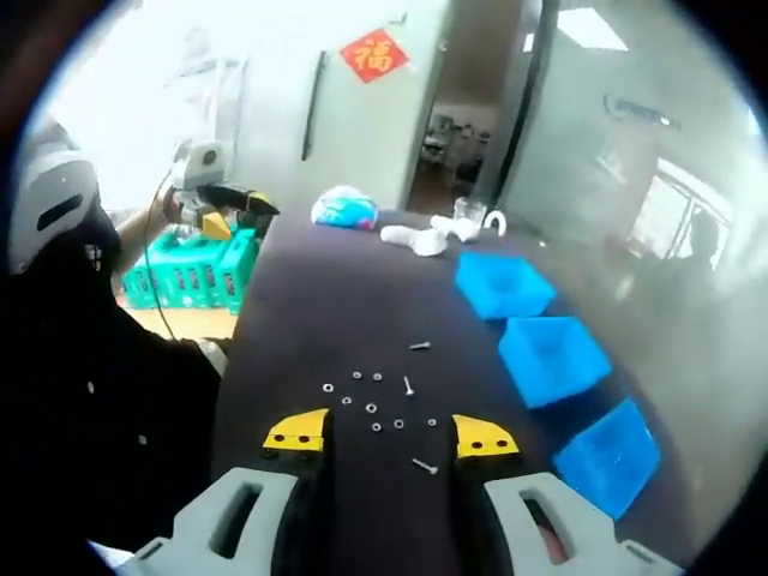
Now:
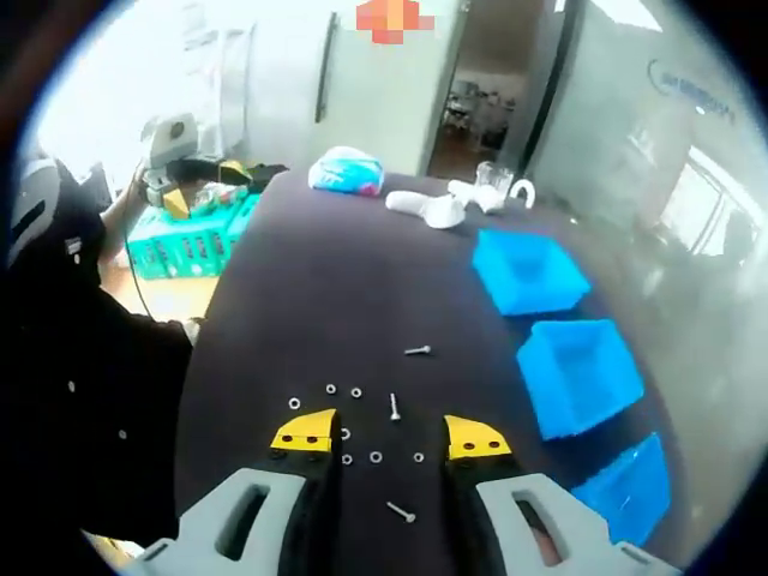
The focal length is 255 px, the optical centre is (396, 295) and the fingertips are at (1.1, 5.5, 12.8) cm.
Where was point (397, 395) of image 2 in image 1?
[409, 379]
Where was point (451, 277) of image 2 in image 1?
[438, 293]
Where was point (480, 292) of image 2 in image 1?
[464, 303]
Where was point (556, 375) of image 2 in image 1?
[533, 360]
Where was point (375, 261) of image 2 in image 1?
[374, 282]
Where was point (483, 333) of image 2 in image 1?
[468, 334]
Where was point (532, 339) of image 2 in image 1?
[508, 332]
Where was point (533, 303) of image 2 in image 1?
[508, 308]
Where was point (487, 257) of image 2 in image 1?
[467, 275]
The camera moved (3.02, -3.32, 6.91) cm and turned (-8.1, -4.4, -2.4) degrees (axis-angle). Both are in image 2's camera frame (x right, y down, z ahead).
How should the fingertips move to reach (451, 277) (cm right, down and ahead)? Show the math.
In image 1: (438, 293)
Lens distortion: small
Corrected for the turn = (438, 293) rotated by (8.1, 4.4, 2.4) degrees = (460, 259)
Shift in y = 259 − 277 = -18 px
Pixels from centre = 259 − 295 = -36 px
Depth = (focal length × move down − pixels from centre × move ahead) / shift = (255 × (-3.32) − (-36) × 6.91) / (-18) = (-846.6 − (-248.76)) / (-18) = -597.84 / (-18) = 33.2 cm
Right of the camera ≈ 7.3 cm
Down from the camera ≈ -2.4 cm
From the fingertips = (right, down, depth) − fingertips = (7.3, -2.4, 33.2) − (1.1, 5.5, 12.8) = (6.2, -7.9, 20.4) cm
Between the fingers? no
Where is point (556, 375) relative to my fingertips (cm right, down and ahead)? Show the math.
In image 1: (533, 360)
Lens distortion: too large to triangulate
Depth by eye ≈ 19.2 cm
Right of the camera ≈ 14.6 cm
Down from the camera ≈ 7.2 cm
From the fingertips = (right, down, depth) − fingertips = (14.6, 7.2, 19.2) − (1.1, 5.5, 12.8) = (13.5, 1.7, 6.4) cm
Between the fingers? no
